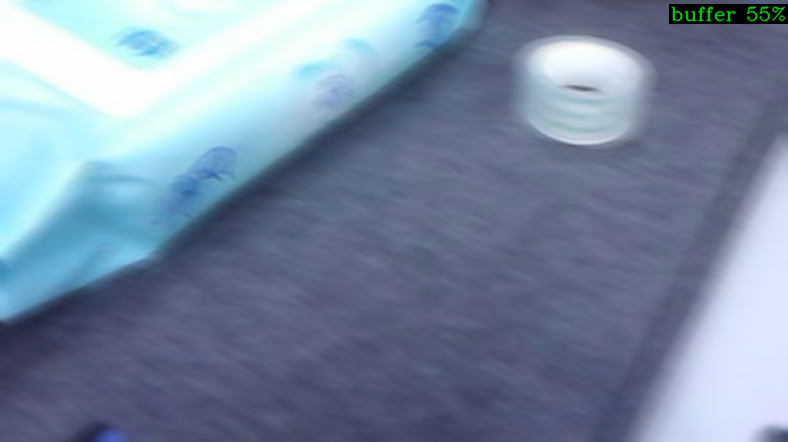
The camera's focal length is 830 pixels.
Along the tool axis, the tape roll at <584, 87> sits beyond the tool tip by 19 centimetres.
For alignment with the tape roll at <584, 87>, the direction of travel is right.
